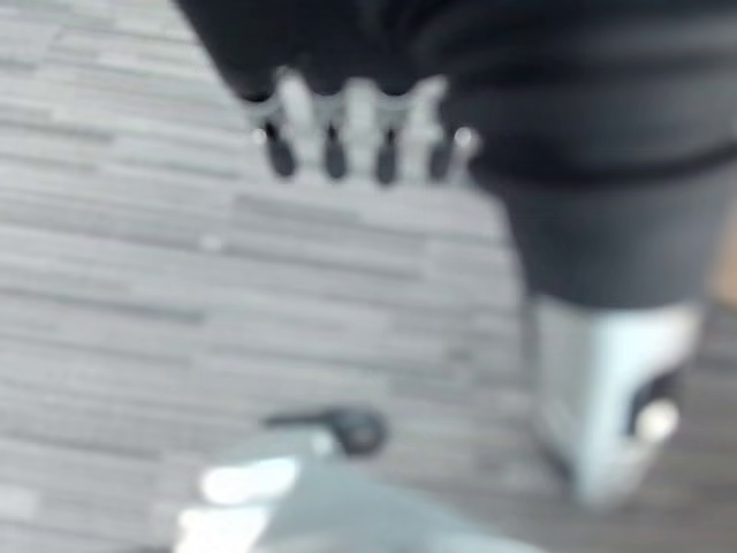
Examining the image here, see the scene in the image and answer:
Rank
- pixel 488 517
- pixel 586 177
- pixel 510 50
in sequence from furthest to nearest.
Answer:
pixel 488 517
pixel 586 177
pixel 510 50

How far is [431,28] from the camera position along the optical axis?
2.58 inches

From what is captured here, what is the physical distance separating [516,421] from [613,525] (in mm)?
203

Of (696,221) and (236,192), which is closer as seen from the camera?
(696,221)

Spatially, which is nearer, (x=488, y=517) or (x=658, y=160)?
(x=658, y=160)

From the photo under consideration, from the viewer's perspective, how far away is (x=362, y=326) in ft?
1.725

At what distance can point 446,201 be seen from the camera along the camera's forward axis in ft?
1.935

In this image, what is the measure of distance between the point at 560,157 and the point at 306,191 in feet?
1.679

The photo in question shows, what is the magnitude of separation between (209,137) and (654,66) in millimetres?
611

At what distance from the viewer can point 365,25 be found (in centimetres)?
7.8

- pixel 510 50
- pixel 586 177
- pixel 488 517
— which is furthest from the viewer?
pixel 488 517

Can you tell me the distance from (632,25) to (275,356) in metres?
0.495

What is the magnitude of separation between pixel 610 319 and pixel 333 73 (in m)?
0.110

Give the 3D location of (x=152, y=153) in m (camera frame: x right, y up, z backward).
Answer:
(-0.332, 0.214, -0.537)

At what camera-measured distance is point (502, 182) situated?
93 millimetres

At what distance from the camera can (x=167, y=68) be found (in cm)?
56.5

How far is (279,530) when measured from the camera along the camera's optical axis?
16.0 centimetres

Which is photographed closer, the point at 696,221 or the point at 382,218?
the point at 696,221

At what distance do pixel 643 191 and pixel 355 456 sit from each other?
0.461 metres

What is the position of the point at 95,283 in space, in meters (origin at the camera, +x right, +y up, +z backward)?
(-0.388, 0.019, -0.499)

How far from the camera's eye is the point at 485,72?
7.0 centimetres

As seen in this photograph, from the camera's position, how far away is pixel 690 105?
0.069 m

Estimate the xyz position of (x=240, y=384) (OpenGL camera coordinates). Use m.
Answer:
(-0.185, -0.117, -0.490)
